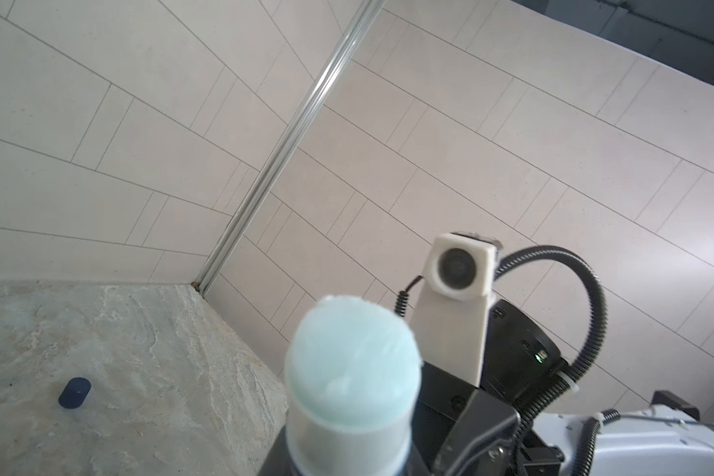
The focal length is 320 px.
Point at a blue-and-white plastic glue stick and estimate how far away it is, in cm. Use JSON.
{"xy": [354, 359], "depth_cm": 5.5}
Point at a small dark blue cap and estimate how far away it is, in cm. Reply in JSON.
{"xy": [76, 391], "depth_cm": 40.1}
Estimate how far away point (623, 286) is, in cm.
60.6
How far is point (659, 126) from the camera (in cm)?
61.1
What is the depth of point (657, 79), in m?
0.619
